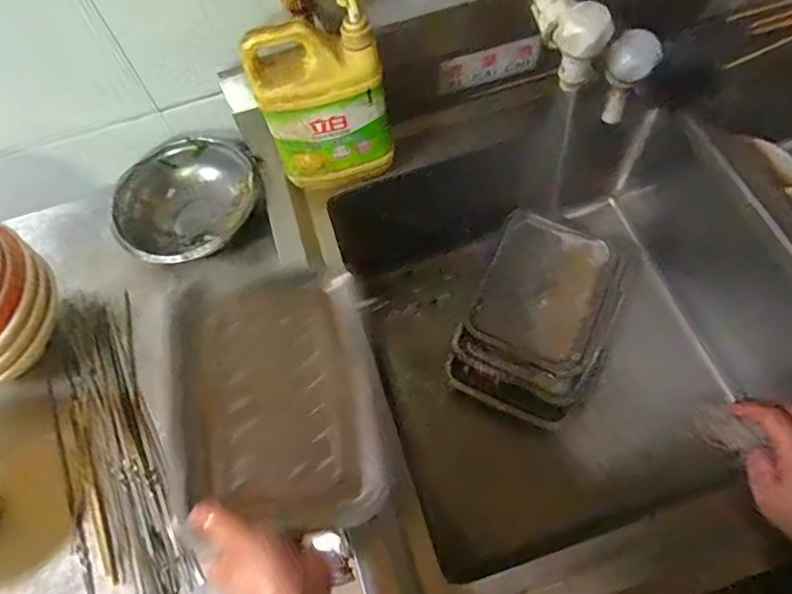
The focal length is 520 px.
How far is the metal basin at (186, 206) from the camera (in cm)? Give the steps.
Endpoints: (112, 198), (260, 198)
True size: about 22.0 cm
Size in pixels = 260 - 112 = 148 px
Depth = focal length * true size / size in pixels = 520 * 22.0 / 148 = 77.3 cm
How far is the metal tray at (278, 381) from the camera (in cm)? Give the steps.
Endpoints: (282, 268), (283, 529)
True size: about 25.2 cm
Size in pixels = sqrt((283 - 282)^2 + (529 - 268)^2) = 261 px
Depth = focal length * true size / size in pixels = 520 * 25.2 / 261 = 50.2 cm
